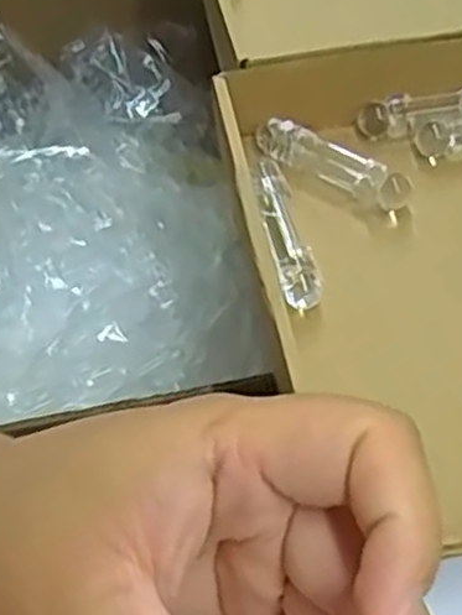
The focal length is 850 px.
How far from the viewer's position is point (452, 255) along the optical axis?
1.579ft

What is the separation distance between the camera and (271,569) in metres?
0.179

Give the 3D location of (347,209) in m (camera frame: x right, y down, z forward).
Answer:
(0.067, -0.056, 0.487)

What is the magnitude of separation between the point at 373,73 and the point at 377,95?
0.015 metres

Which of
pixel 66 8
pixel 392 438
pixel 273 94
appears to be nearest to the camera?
pixel 392 438

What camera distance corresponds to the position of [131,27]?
2.622 feet

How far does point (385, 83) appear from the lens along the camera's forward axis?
1.634 feet

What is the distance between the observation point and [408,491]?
153 millimetres

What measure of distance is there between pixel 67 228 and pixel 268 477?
1.782 ft

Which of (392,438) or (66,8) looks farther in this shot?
(66,8)

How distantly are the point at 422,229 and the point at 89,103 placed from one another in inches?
18.80

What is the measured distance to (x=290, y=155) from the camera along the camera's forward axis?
1.628 ft

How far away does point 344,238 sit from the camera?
48.7 cm

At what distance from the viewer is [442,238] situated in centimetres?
48.2

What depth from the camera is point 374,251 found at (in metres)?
0.485

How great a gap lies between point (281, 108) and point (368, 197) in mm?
74

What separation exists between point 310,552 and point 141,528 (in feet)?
0.112

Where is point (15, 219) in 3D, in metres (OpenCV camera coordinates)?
(-0.168, -0.068, 0.684)

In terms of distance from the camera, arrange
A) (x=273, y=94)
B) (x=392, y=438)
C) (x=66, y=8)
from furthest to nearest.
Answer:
(x=66, y=8) > (x=273, y=94) > (x=392, y=438)

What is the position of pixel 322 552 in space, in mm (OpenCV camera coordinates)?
(18, 49, 169)

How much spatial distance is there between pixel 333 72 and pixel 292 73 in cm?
2.4
